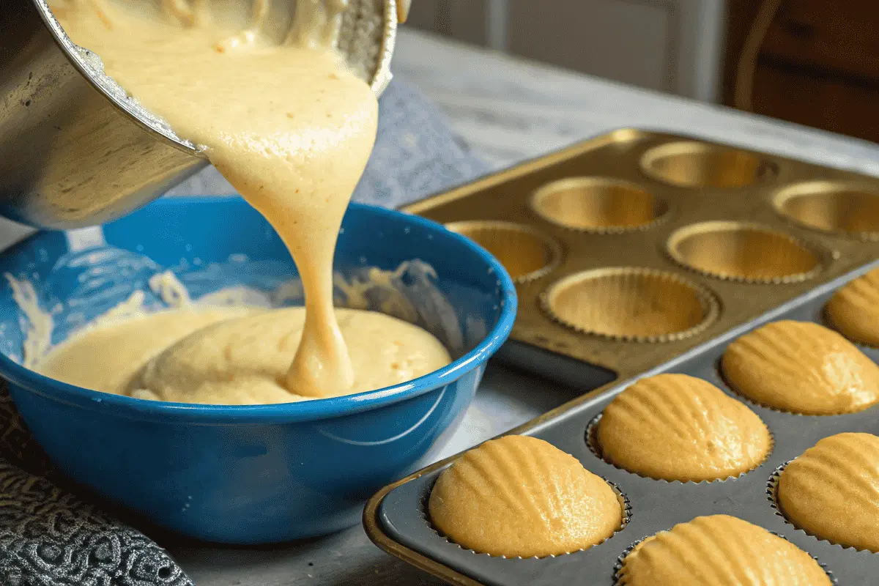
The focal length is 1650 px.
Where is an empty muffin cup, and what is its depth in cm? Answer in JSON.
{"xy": [630, 304], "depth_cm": 75.1}
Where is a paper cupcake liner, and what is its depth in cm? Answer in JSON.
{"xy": [453, 543], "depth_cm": 52.7}
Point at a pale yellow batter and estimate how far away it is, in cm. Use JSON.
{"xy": [234, 353], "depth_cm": 60.1}
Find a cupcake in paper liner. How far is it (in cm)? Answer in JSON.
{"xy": [524, 502], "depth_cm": 53.3}
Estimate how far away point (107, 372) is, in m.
0.62
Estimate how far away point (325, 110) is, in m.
0.58
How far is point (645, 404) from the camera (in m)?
0.59
